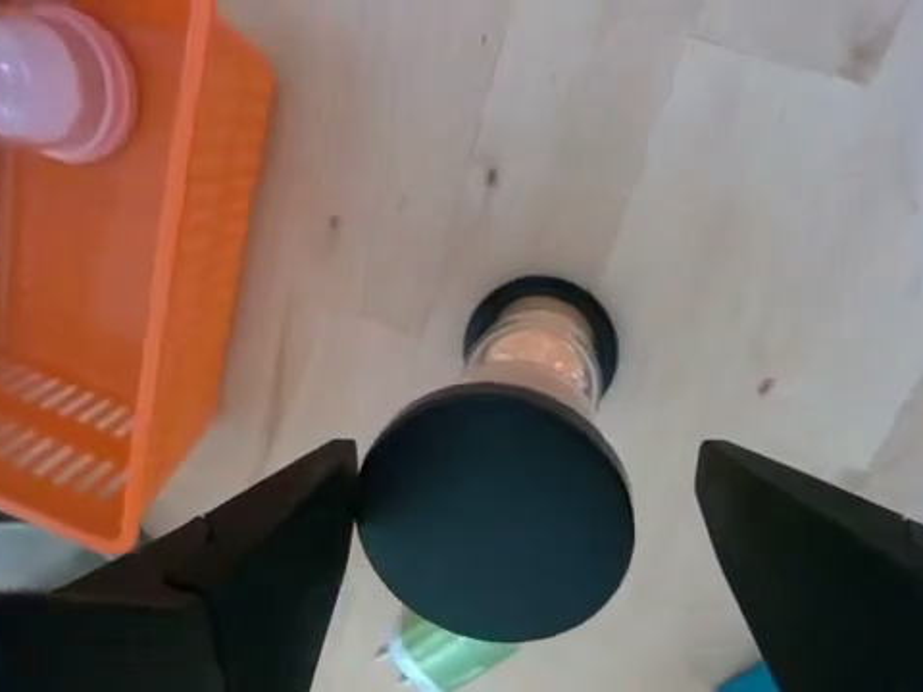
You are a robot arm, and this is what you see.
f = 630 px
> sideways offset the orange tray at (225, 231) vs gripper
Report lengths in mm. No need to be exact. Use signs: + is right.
-77
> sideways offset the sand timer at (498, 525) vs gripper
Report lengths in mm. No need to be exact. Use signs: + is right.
-6
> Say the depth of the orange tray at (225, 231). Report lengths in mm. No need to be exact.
170
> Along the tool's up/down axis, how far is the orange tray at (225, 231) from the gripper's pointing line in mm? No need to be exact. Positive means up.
28
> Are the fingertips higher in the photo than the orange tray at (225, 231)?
no
